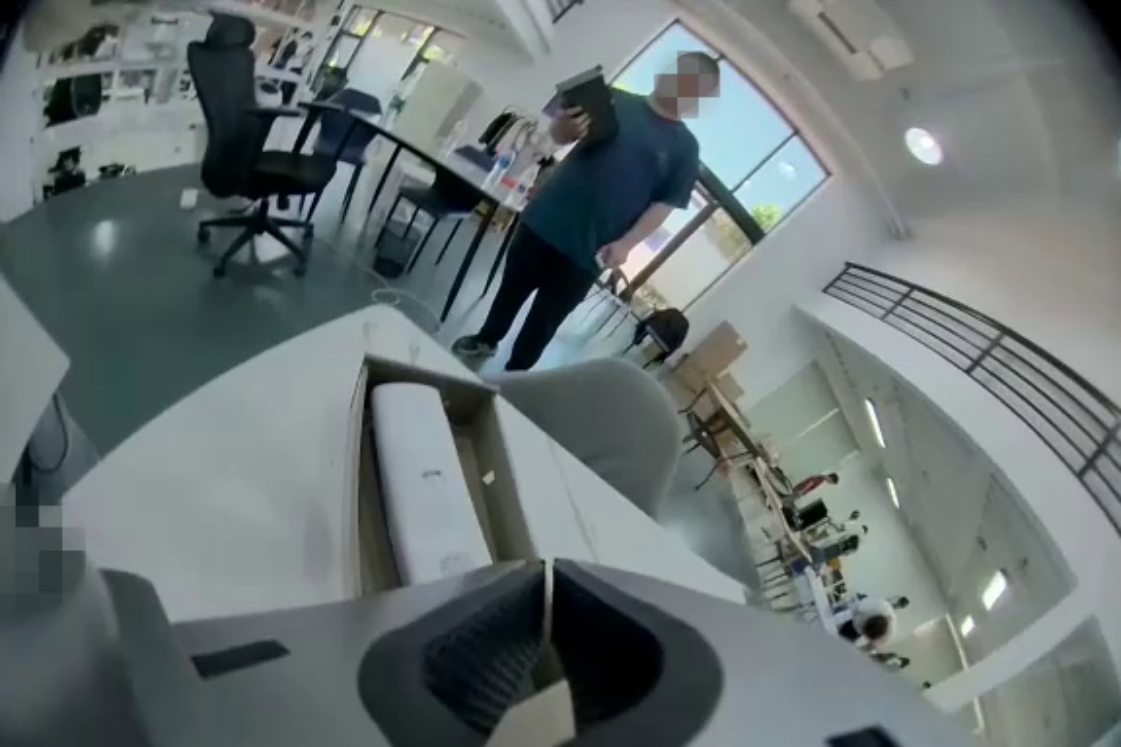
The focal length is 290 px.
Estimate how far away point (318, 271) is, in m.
1.177
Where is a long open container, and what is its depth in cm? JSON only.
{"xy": [495, 465], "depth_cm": 20.7}
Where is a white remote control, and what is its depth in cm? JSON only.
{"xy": [421, 481], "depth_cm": 14.3}
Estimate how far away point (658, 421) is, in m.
0.541
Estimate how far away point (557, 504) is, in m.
0.262
